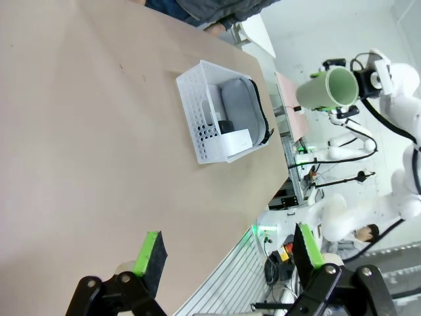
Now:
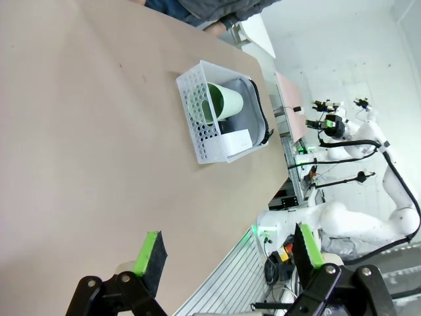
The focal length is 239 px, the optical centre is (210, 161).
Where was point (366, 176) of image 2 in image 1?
[366, 175]
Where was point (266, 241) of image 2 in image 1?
[266, 240]
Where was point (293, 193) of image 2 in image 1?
[293, 192]
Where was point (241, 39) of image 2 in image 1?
[241, 39]
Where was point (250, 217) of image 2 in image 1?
[250, 217]
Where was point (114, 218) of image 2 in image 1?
[114, 219]
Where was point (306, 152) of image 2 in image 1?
[306, 152]
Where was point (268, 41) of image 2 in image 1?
[268, 41]
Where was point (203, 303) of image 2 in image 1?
[203, 303]
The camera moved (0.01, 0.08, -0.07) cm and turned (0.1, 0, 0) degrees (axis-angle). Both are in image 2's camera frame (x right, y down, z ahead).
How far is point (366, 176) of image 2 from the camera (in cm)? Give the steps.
In image 1: (366, 175)
Lens distortion: too large to triangulate
Estimated depth ≈ 186.5 cm
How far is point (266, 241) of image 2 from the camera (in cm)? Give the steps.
In image 1: (266, 240)
Lens distortion: too large to triangulate
Estimated depth ≈ 99.3 cm
